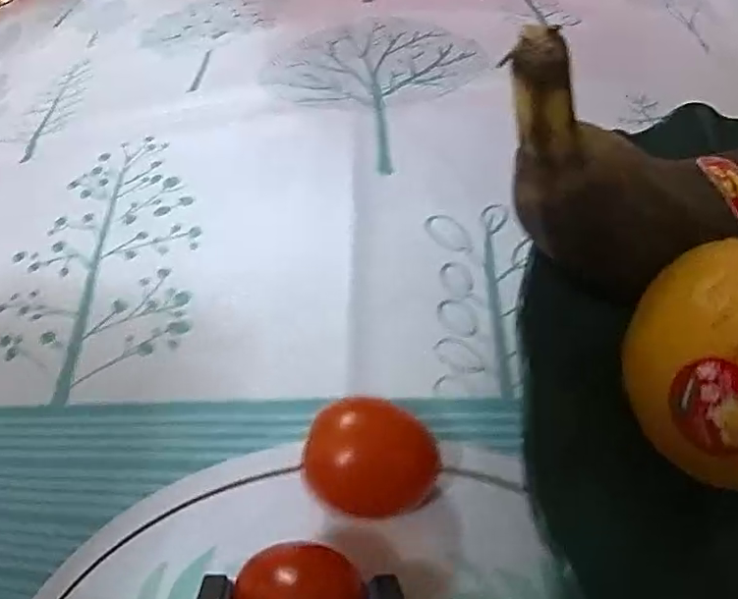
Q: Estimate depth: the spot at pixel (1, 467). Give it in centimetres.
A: around 14.7 cm
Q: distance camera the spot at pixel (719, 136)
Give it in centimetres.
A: around 17.7 cm
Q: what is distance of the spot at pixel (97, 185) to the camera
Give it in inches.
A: around 8.8 in
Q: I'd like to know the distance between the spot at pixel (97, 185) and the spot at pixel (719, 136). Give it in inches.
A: around 9.1 in
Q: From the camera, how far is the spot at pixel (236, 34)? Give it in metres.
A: around 0.291 m
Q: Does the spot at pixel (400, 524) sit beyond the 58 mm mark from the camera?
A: yes
